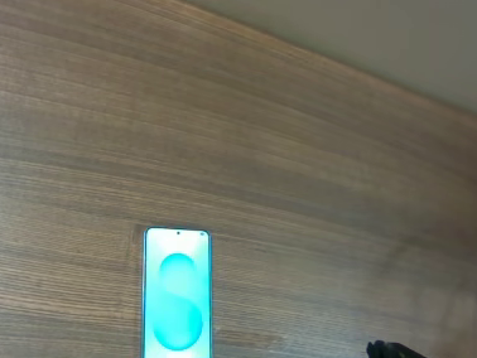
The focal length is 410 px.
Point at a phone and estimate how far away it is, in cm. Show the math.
Position in the image: (177, 276)
Opposite edges: (143, 303), (211, 303)
Apparent size = 211 - 143 = 68 px
Actual size: about 6.9 cm
Depth = focal length * actual size / apparent size = 410 * 6.9 / 68 = 41.6 cm
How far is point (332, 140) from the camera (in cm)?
52.1
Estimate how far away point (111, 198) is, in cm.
40.9
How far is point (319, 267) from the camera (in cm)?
47.4
